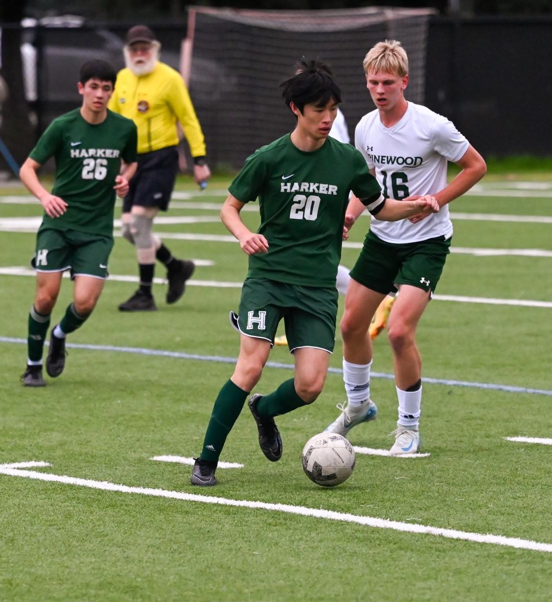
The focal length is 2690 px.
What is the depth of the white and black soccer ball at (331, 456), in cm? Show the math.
Opposite edges: (326, 431), (326, 487)
True size ~ 24.9 cm
Apparent size = 487 - 431 = 56 px
Depth = focal length * true size / apparent size = 2690 * 24.9 / 56 = 1196.1 cm
